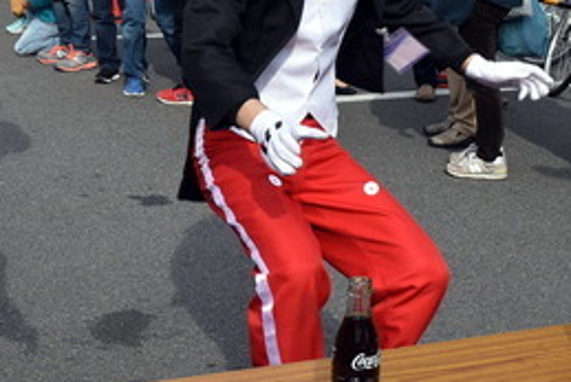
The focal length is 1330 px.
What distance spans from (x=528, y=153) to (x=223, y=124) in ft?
16.4

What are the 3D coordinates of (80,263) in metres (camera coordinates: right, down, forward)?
(-0.93, 0.33, 5.98)

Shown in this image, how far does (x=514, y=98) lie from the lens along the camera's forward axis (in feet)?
31.1

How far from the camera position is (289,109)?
12.3 ft

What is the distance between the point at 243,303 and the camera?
18.2 ft

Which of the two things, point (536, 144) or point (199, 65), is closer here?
point (199, 65)

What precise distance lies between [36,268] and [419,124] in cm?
354

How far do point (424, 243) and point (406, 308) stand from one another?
0.18 m

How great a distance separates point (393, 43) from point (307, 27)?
50 centimetres

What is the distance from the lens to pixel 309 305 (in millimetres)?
3444

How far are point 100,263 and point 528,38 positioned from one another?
9.55 ft

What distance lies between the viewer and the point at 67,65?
33.3 feet

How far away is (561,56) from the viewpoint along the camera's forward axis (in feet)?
32.6

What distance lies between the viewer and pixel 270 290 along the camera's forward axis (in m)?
3.45

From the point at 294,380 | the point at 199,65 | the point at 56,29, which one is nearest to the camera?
the point at 294,380

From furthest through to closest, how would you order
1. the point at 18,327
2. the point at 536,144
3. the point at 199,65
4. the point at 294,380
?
the point at 536,144
the point at 18,327
the point at 199,65
the point at 294,380

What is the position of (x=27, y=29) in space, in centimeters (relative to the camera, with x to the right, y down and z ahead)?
(-216, -135, 1098)

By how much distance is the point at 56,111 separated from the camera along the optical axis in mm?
8826

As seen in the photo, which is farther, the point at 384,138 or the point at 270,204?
the point at 384,138

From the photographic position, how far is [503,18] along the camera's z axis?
24.2 feet

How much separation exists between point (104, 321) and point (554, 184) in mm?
3077

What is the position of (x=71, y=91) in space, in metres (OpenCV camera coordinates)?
(-1.53, -0.71, 9.41)
